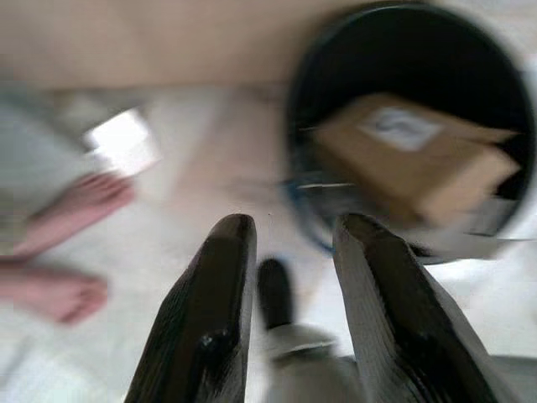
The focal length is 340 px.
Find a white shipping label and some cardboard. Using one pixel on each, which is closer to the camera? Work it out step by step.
White shipping label: at (398, 126), depth ~ 46.6 cm
Cardboard: at (428, 164), depth ~ 40.3 cm
Compare the depths: 40.3 < 46.6
Answer: cardboard
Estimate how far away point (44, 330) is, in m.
0.61
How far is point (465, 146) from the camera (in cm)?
39.1
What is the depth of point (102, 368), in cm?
60.2
